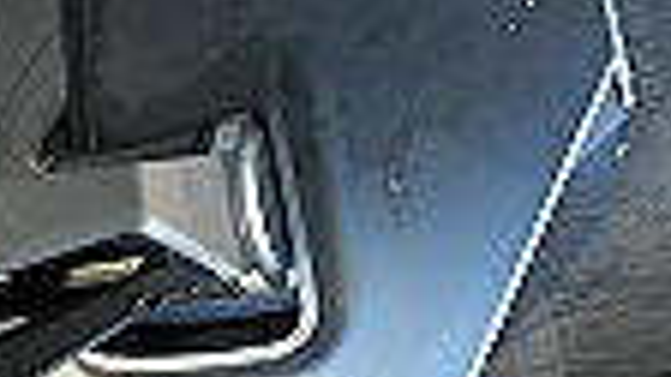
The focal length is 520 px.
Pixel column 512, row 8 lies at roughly 15.2 inches from the camera.
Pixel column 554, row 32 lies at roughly 15.0 inches from the camera.
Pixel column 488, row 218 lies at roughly 15.5 inches from the camera.
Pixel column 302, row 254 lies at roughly 16.1 inches from the camera.
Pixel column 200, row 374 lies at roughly 16.9 inches from the camera.
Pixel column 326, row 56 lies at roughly 16.2 inches from the camera.
